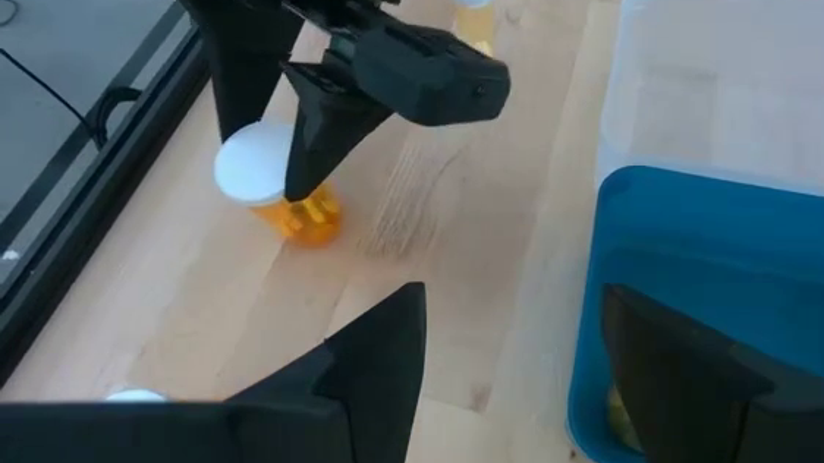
1. fingertips—the blue bin @ (x=799, y=270) distance? Reply in plain English.
The distance separating the blue bin @ (x=799, y=270) from the fingertips is 21.6 cm.
